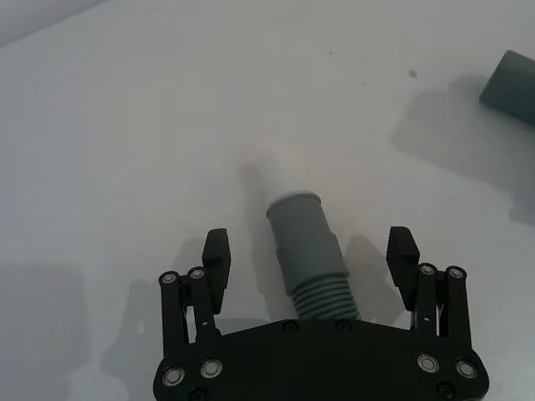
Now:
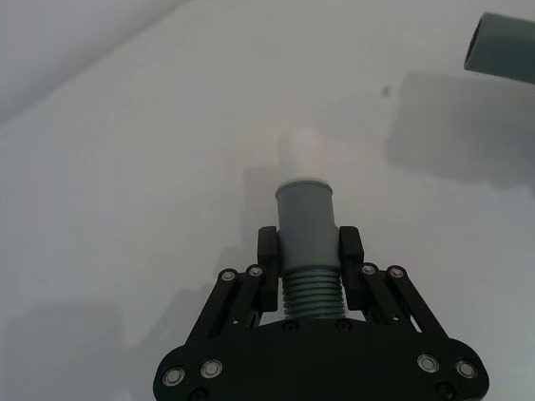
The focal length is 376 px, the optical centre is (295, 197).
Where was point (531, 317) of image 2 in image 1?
out of view
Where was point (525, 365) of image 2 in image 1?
[529, 362]
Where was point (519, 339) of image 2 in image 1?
[525, 336]
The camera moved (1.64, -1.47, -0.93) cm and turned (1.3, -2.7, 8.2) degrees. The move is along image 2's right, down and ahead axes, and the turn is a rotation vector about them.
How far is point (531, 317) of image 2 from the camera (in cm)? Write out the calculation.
In image 1: out of view, so can't triangulate
Depth ≈ 17.2 cm
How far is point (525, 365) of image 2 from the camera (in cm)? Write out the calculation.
In image 1: (529, 362)
Lens distortion: small
With the camera's turn undone = (529, 362) rotated by (-1.3, 2.7, -8.2) degrees = (580, 340)
Shift in x = 580 − 525 = 55 px
Pixels from centre = 580 − 295 = 285 px
Depth = (focal length × move right − pixels from centre × move ahead) / shift = (376 × 1.64 − 285 × (-0.93)) / 55 = (616.64 − (-265.05)) / 55 = 881.69 / 55 = 16.0 cm
